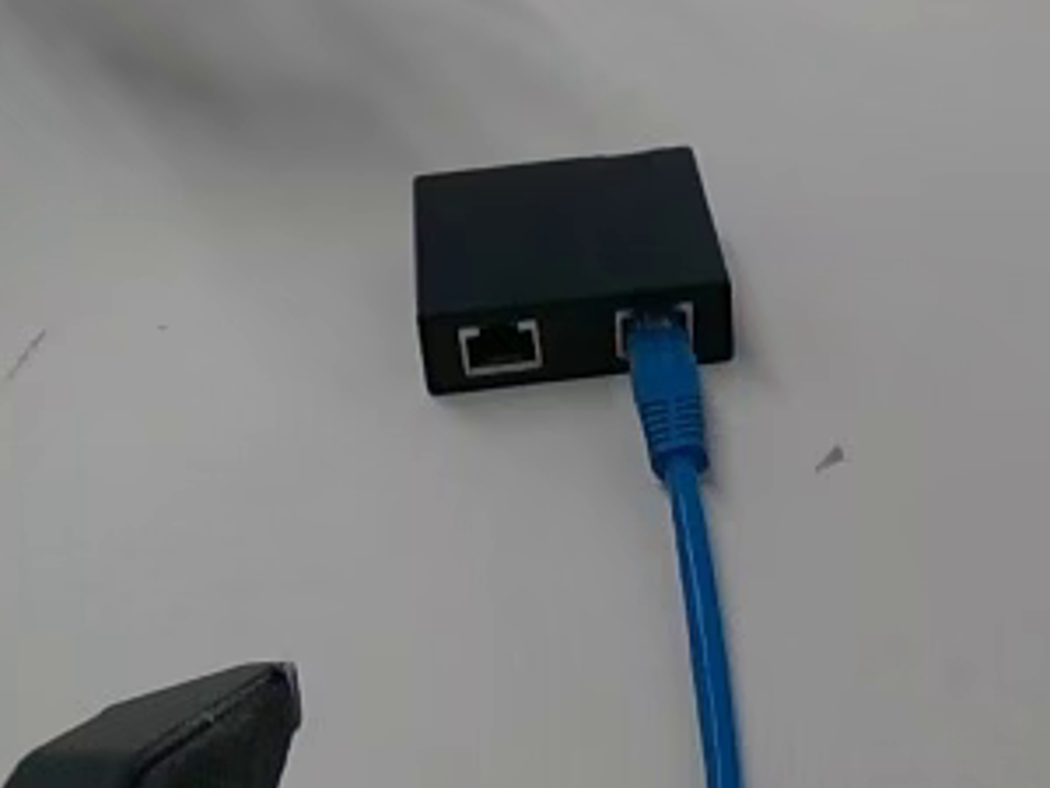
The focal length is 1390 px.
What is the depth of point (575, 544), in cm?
22.5
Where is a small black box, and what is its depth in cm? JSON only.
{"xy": [537, 253], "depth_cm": 24.6}
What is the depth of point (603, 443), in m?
0.241
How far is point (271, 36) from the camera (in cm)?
34.4
